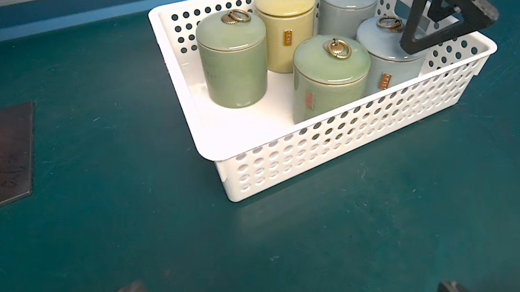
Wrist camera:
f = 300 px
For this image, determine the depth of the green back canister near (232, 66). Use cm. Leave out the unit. 32.8
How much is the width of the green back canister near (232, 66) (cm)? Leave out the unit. 7.3
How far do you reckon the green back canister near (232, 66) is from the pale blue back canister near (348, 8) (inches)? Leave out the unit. 6.4
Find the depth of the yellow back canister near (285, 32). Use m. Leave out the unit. 0.376
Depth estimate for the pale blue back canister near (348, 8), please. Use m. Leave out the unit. 0.375
